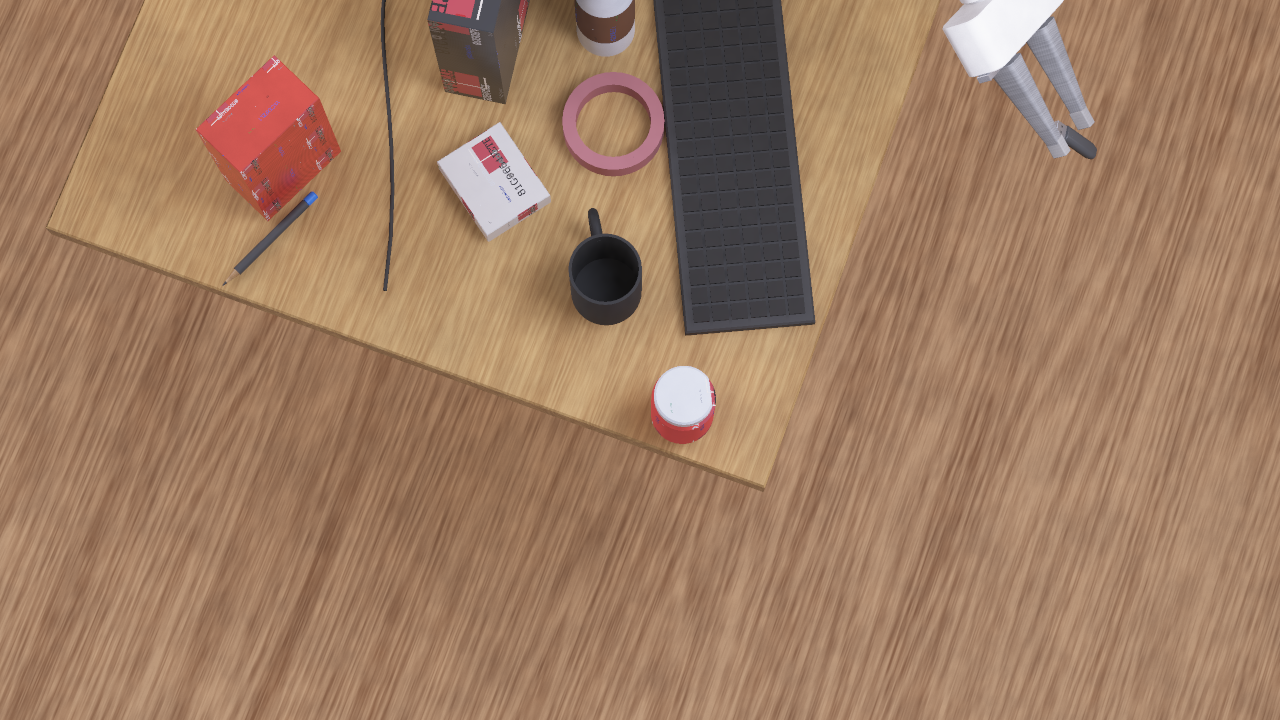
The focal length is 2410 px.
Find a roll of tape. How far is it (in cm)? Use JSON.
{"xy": [607, 86], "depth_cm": 244.3}
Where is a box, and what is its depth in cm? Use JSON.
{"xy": [494, 181], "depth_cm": 241.5}
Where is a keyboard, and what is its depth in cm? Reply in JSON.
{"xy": [733, 165], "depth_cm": 243.2}
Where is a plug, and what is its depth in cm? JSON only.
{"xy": [1077, 141], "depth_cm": 206.4}
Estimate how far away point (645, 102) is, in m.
2.437
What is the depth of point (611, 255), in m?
2.409
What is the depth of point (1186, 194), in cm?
318.4
